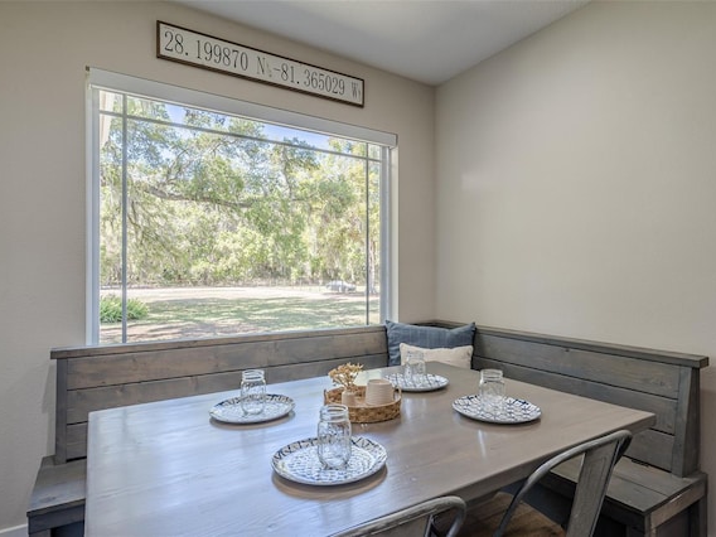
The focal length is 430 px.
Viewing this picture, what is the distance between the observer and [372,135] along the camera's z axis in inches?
116

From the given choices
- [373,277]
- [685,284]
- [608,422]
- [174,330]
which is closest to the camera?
[608,422]

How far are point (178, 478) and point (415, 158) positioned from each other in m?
2.65

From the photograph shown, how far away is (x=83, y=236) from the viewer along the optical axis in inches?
81.3

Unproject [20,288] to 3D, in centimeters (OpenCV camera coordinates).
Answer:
(-150, 9, 194)

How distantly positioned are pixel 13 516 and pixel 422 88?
11.1ft

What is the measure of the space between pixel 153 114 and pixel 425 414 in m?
2.04

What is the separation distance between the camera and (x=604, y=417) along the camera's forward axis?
1340 mm

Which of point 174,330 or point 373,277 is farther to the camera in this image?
point 373,277

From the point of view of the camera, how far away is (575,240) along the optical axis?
2269mm

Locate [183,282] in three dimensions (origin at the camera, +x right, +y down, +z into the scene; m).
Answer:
(-0.96, 0.08, 2.39)

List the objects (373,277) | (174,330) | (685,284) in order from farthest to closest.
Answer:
(373,277) → (174,330) → (685,284)

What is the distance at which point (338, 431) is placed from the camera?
1009 mm

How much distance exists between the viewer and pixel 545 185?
2.42 metres

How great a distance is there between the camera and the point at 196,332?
241 cm

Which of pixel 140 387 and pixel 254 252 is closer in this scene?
pixel 140 387

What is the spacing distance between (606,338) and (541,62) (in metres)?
1.59

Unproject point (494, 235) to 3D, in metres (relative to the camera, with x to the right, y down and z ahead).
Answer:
(0.89, -0.22, 2.73)

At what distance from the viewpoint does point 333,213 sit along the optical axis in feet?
9.57

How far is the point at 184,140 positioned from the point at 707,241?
2578mm

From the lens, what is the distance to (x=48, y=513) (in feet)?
4.96

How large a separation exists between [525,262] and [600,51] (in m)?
1.17

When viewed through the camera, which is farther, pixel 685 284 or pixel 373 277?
pixel 373 277
